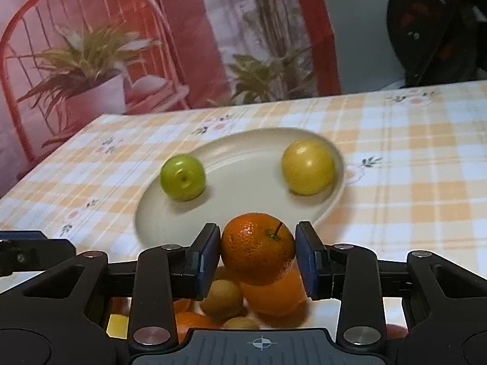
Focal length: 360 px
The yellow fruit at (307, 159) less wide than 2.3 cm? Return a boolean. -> False
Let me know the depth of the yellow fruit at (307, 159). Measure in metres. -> Approx. 0.292 m.
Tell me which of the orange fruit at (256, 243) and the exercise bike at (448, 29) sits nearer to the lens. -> The orange fruit.
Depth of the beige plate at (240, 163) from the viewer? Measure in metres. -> Approx. 0.381 m.
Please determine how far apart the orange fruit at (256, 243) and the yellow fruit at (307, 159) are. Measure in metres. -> Approx. 0.166 m.
